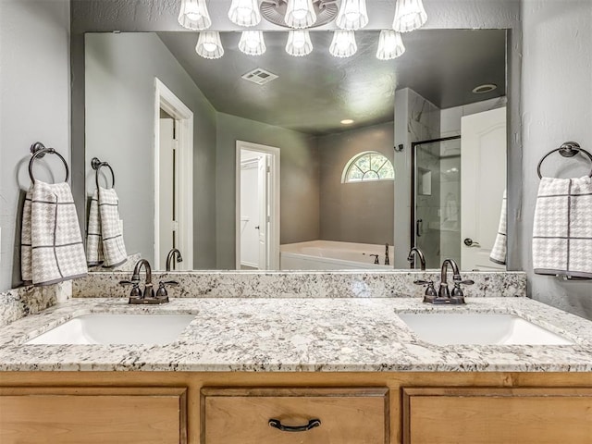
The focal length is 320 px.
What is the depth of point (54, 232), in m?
1.186
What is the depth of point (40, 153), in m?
1.230
